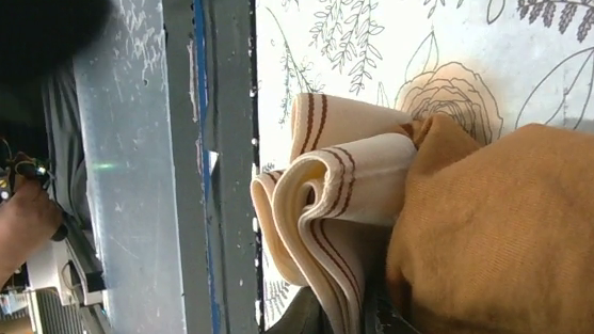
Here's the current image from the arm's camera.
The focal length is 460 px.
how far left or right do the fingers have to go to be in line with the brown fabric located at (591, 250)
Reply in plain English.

4.5 centimetres right to line up with the brown fabric located at (591, 250).

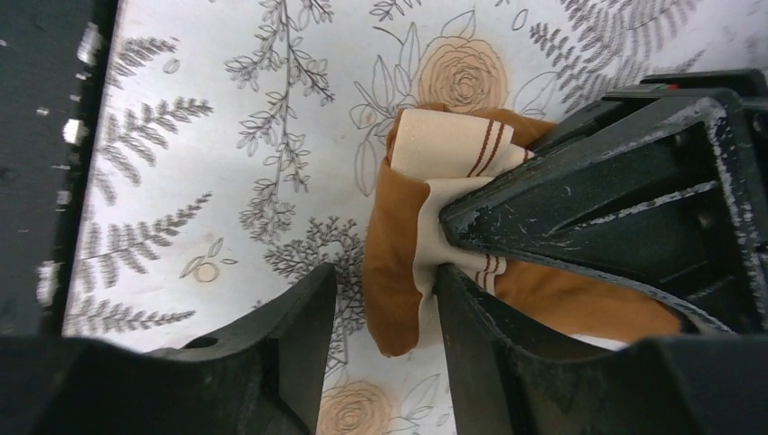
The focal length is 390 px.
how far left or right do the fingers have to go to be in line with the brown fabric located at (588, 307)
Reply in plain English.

9.1 centimetres right to line up with the brown fabric located at (588, 307).

